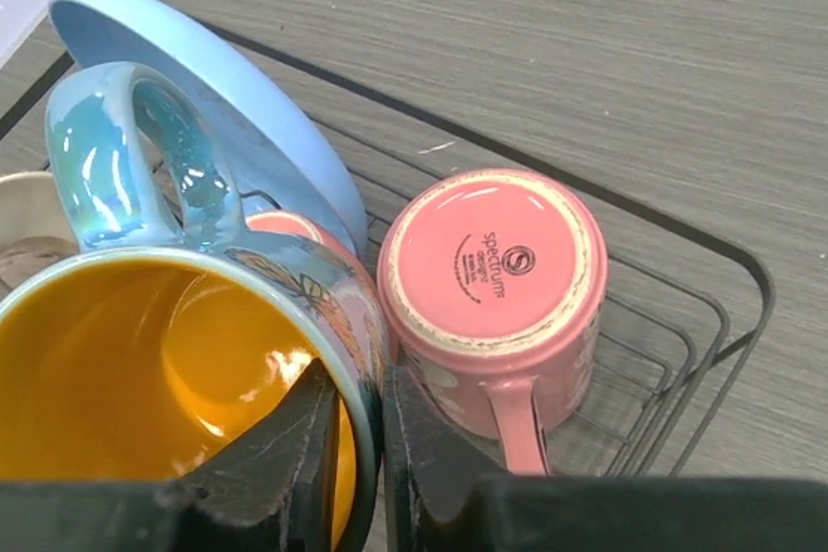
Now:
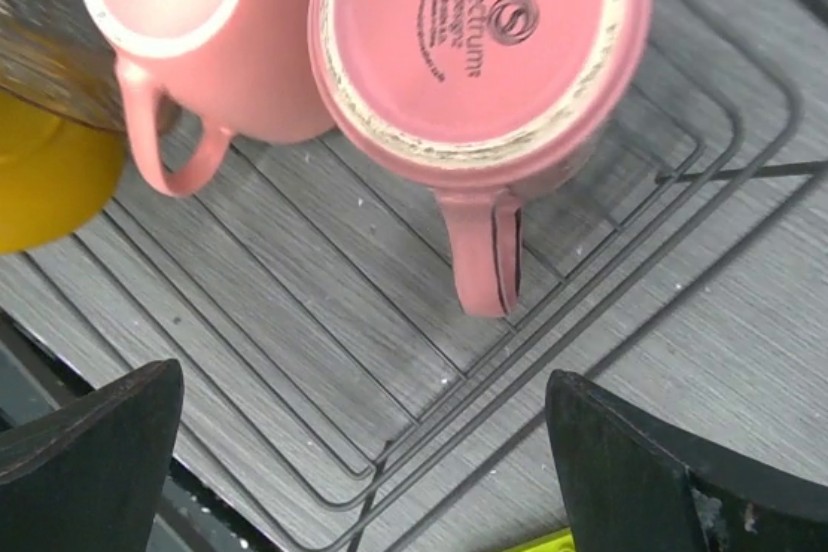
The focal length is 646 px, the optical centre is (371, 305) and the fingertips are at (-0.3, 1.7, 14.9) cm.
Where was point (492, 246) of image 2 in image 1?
[535, 433]
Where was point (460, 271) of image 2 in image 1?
[511, 457]
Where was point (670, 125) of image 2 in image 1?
[641, 359]
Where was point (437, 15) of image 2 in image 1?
[467, 266]
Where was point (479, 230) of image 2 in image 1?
[521, 416]
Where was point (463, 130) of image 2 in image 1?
[501, 329]
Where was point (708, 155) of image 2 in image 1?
[674, 373]
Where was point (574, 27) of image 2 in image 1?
[560, 258]
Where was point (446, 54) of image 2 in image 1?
[478, 287]
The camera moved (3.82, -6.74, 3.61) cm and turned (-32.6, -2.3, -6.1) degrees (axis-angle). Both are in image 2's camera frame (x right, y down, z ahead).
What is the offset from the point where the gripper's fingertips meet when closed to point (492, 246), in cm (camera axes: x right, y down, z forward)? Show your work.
Same point in image 1: (535, 433)
Lens distortion: small
Corrected for the turn = (535, 433) rotated by (32.6, 2.3, 6.1) degrees = (577, 72)
Shift in y = 72 - 246 = -174 px
Pixels from centre = 72 - 305 = -233 px
Depth = (focal length * move down - pixels from centre * move ahead) / shift = (646 * (-6.74) - (-233) * 3.61) / (-174) = (-4354.04 - (-841.13)) / (-174) = -3512.91 / (-174) = 20.2 cm
Right of the camera = (x - centre x) * depth / focal length = (492 - 371) * 20.2 / 646 = 3.8 cm
Down from the camera = (y - centre y) * depth / focal length = (246 - 305) * 20.2 / 646 = -1.8 cm
Offset = (right, down, depth) - fingertips = (3.8, -1.8, 20.2) - (-0.3, 1.7, 14.9) = (4.1, -3.5, 5.3) cm
Between the fingers? no
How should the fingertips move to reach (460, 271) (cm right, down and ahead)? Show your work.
Same point in image 1: (511, 457)
Lens distortion: small
Corrected for the turn = (511, 457) rotated by (32.6, 2.3, 6.1) degrees = (546, 95)
Shift in y = 95 - 271 = -176 px
Pixels from centre = 95 - 305 = -210 px
Depth = (focal length * move down - pixels from centre * move ahead) / shift = (646 * (-6.74) - (-210) * 3.61) / (-176) = (-4354.04 - (-758.1)) / (-176) = -3595.94 / (-176) = 20.4 cm
Right of the camera = (x - centre x) * depth / focal length = (460 - 371) * 20.4 / 646 = 2.8 cm
Down from the camera = (y - centre y) * depth / focal length = (271 - 305) * 20.4 / 646 = -1.1 cm
Offset = (right, down, depth) - fingertips = (2.8, -1.1, 20.4) - (-0.3, 1.7, 14.9) = (3.1, -2.8, 5.5) cm
Between the fingers? no
